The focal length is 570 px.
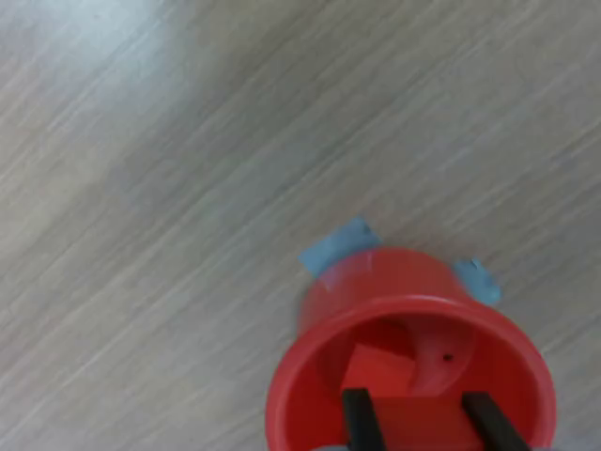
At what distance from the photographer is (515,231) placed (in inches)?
9.72

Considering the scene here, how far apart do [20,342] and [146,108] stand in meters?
0.13

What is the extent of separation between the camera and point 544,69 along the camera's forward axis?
0.23 meters

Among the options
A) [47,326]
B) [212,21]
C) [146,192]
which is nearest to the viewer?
[212,21]

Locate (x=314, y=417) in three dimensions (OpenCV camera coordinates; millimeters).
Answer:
(6, 75, 226)

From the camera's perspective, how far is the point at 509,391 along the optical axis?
216 mm

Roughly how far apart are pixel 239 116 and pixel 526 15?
0.12 metres

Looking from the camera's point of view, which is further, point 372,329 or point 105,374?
point 105,374

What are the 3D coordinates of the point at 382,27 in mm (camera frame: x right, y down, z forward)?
(32, -77, 224)

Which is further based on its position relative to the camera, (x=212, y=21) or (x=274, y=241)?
(x=274, y=241)

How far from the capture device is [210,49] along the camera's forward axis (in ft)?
0.75

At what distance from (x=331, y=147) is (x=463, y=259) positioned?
0.250ft

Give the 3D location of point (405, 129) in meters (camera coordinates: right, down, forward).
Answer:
(0.043, -0.040, 0.235)

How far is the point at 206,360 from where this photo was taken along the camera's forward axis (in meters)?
0.27

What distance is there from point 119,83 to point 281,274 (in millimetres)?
105

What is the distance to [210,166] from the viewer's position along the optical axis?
0.24 metres

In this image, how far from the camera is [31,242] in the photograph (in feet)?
0.84

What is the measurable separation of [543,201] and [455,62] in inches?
2.73

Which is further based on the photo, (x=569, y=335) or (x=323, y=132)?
(x=569, y=335)

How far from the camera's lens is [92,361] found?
0.894ft

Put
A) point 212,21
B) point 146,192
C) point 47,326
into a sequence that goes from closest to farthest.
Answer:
1. point 212,21
2. point 146,192
3. point 47,326

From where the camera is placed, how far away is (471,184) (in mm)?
241

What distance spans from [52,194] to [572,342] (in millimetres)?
239
